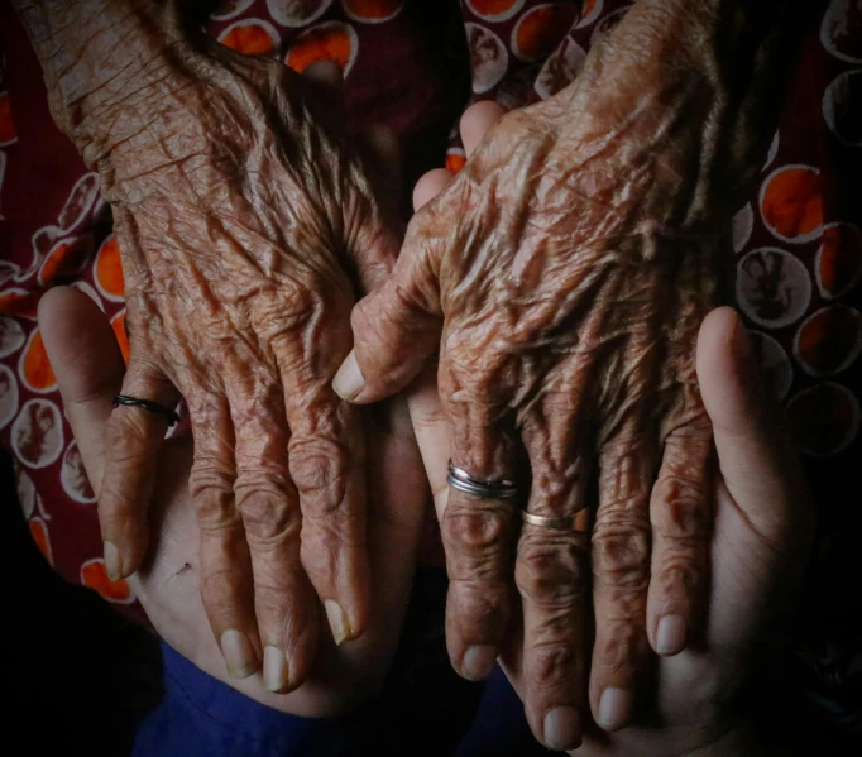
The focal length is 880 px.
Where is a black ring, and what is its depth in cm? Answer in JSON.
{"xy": [148, 407], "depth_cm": 26.6}
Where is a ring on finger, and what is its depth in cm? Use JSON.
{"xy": [480, 484], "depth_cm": 22.1}
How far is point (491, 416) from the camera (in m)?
0.218
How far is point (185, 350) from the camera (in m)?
0.257
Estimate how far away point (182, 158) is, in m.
0.252
